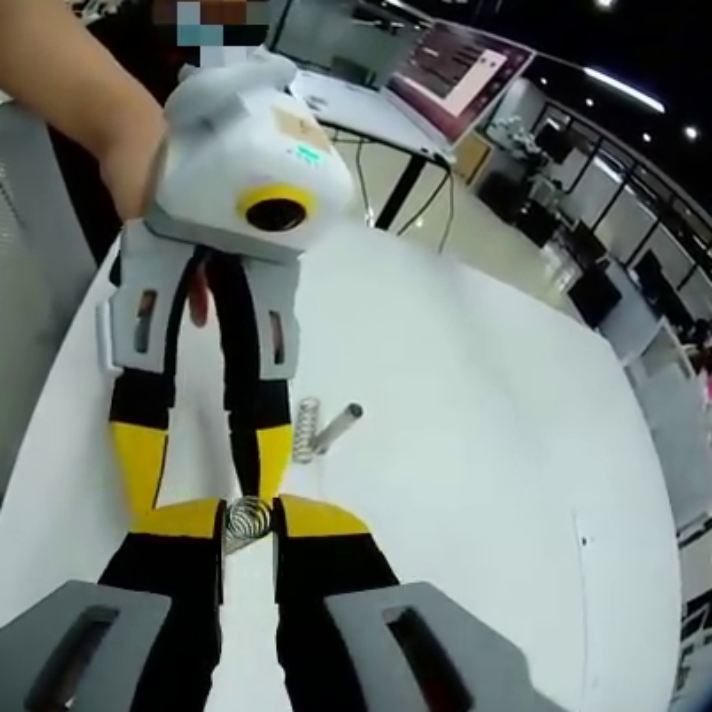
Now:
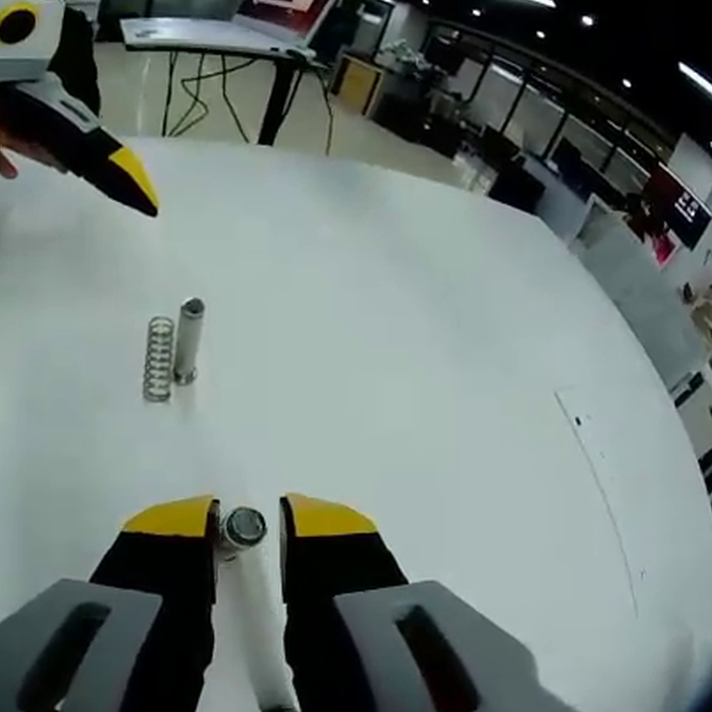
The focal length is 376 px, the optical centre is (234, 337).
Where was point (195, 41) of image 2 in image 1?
[359, 126]
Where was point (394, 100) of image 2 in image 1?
[499, 178]
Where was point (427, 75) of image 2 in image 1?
[534, 158]
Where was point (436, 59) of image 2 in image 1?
[545, 144]
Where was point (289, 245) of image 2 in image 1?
[405, 346]
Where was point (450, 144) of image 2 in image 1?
[543, 232]
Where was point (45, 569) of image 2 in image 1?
hidden
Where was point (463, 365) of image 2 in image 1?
[509, 476]
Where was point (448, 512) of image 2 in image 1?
[469, 586]
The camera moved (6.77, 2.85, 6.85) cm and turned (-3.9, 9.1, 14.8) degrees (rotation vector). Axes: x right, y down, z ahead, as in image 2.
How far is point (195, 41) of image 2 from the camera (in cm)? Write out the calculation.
Same point in image 1: (359, 126)
Lens distortion: too large to triangulate
Depth ≈ 37.3 cm
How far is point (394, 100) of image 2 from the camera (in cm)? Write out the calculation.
Same point in image 1: (499, 178)
Lens distortion: too large to triangulate
Depth ≈ 377.4 cm
